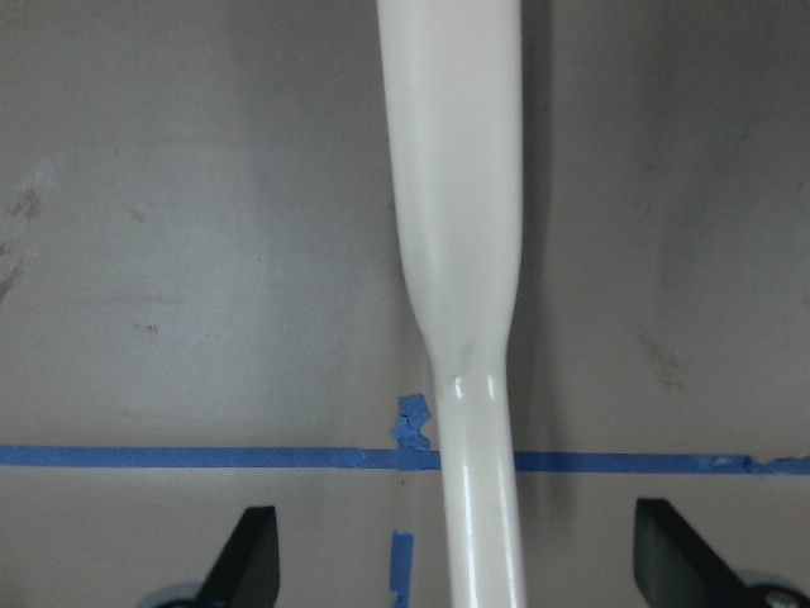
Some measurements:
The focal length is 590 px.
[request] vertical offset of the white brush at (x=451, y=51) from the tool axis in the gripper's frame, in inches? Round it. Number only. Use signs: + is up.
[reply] 5
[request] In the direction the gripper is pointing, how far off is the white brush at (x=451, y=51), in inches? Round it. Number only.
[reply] 1
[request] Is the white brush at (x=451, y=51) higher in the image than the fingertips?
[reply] yes
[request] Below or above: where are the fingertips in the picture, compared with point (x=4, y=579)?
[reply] above
